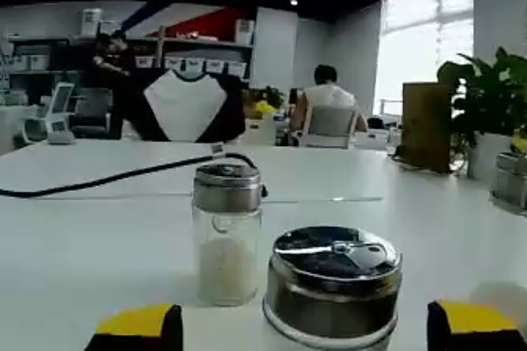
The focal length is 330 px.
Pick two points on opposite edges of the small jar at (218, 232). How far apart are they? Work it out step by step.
Real span ≈ 4.1 cm
Edges: (194, 232), (259, 234)
Span in pixels = √((259 - 194)² + (234 - 232)²) = 65 px
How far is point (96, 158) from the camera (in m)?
0.606
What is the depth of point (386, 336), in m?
0.087
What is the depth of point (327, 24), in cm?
542.5
